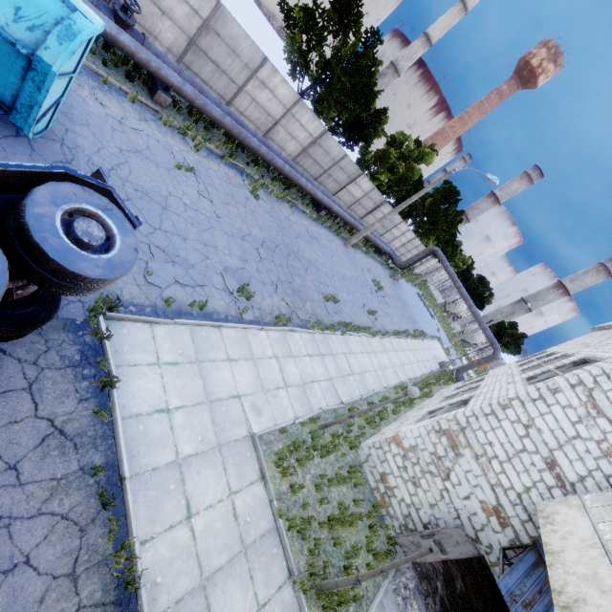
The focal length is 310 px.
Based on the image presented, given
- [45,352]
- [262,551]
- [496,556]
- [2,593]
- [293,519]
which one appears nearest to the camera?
[2,593]

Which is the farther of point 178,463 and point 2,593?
point 178,463

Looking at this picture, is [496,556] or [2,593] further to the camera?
[496,556]

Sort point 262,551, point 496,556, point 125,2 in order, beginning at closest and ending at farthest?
point 262,551
point 496,556
point 125,2

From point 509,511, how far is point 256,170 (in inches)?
658

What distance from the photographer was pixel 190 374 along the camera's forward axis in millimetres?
7129

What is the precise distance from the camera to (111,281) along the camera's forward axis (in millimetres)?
3840

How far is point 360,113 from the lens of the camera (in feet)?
76.1

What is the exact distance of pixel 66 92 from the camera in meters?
6.70

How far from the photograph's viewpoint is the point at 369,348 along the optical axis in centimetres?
1708

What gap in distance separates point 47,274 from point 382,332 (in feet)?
62.4

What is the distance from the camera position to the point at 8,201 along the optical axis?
365 cm

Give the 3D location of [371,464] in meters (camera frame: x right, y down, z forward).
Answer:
(2.29, 5.53, 10.69)

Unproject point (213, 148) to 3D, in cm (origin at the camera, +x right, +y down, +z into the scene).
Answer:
(-413, -704, 1370)

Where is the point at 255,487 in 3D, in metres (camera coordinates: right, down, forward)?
(-1.15, 4.15, 7.01)

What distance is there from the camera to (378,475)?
10523mm

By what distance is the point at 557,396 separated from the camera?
819 cm

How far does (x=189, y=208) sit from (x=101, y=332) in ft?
19.4

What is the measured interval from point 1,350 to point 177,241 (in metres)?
5.10

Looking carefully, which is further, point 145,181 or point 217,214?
point 217,214

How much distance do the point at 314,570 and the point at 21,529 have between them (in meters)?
5.62

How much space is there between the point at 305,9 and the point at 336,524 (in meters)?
21.8

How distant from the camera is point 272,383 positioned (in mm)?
9195
